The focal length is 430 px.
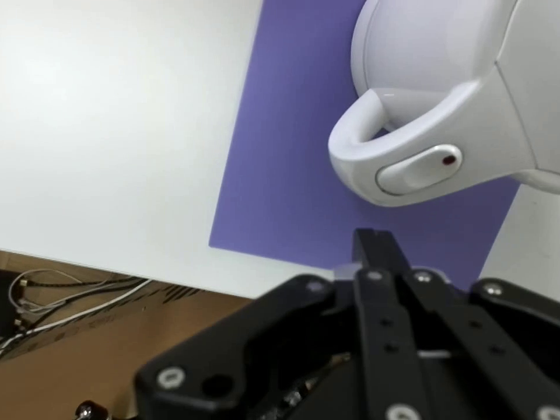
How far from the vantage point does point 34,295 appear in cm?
113.9

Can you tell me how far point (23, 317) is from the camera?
3.746 feet

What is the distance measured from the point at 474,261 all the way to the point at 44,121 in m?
0.382

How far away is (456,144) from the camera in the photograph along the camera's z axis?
177 mm

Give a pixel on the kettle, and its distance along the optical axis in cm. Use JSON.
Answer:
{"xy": [447, 41], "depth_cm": 18.8}

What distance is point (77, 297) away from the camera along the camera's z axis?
1151 mm

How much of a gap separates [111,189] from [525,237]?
37.2 cm

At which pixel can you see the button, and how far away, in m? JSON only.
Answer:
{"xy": [418, 171], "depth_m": 0.184}

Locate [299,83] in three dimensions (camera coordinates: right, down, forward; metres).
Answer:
(0.015, -0.097, 0.330)

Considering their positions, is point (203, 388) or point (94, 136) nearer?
point (203, 388)

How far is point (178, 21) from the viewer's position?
1.014 ft

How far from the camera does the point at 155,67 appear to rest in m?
0.317

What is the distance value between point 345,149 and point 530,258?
0.936ft

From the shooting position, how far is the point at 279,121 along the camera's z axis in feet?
1.109

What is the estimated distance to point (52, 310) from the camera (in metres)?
1.153

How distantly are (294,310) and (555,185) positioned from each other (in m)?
0.145

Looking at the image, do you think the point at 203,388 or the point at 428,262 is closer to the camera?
the point at 203,388

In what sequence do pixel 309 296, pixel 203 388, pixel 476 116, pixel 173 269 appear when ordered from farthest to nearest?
pixel 173 269
pixel 476 116
pixel 309 296
pixel 203 388

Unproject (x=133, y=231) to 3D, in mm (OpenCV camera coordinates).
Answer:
(-119, 17, 355)
